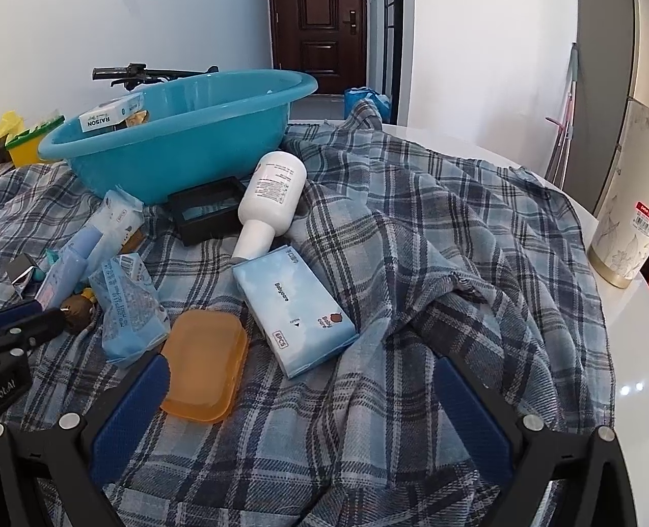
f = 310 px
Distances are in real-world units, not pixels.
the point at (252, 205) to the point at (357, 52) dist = 4.071 m.
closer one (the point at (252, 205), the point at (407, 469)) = The point at (407, 469).
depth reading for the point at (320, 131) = 0.419 m.
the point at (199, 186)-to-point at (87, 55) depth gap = 0.449 m.
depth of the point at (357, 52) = 3.287 m.
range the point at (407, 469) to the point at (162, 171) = 0.277 m.
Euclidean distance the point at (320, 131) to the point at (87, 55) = 1.095 m.
